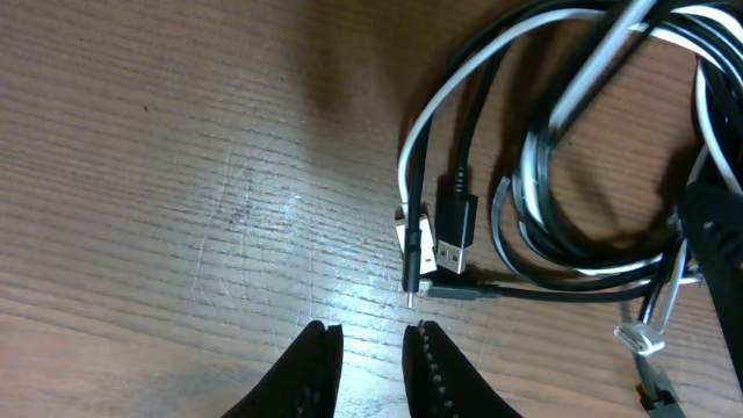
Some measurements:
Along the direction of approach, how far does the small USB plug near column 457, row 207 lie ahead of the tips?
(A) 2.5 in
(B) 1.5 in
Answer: A
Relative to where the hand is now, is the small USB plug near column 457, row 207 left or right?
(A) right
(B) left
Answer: A
